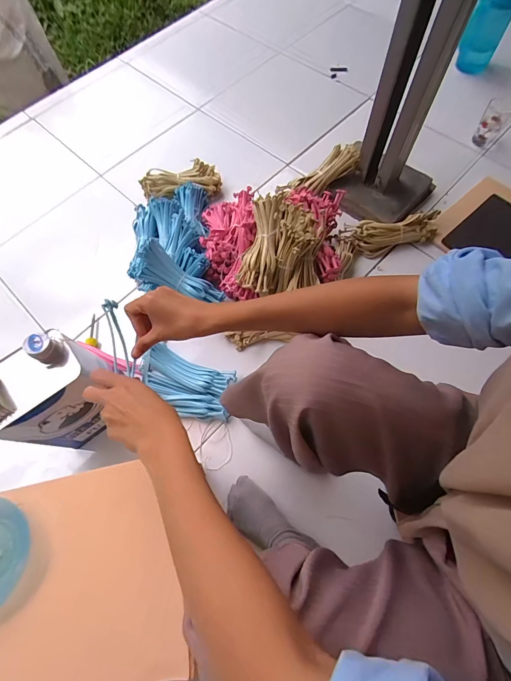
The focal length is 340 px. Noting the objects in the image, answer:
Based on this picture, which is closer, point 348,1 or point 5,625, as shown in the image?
point 5,625

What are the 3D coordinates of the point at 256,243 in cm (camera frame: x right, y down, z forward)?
(0.2, -19.9, 68.6)

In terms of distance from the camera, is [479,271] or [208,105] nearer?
[479,271]

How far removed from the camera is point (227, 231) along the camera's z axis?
2.557 feet

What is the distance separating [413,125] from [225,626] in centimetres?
88.7

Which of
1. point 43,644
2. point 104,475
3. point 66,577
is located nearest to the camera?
point 43,644

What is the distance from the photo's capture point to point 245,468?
674mm

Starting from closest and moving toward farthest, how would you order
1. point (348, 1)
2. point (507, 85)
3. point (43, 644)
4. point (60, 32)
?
1. point (43, 644)
2. point (507, 85)
3. point (348, 1)
4. point (60, 32)

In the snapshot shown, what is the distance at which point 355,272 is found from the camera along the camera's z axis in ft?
2.674

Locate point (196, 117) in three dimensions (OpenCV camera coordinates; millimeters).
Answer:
(-181, -690, 1029)

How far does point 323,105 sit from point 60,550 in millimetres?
1448

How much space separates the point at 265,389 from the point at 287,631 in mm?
197

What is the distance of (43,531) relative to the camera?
410 mm

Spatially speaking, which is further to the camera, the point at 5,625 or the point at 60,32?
the point at 60,32

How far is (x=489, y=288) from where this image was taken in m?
0.254

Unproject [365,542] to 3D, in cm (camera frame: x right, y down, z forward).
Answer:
(19.7, 36.1, 60.9)

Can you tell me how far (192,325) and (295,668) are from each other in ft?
0.954

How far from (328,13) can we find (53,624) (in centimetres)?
174.9

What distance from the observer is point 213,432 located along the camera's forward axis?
703mm

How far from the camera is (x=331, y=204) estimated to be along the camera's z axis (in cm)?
77.3

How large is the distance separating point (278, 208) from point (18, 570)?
2.262 ft

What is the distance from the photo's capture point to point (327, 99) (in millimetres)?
1185

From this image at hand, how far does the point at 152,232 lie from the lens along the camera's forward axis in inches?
32.89
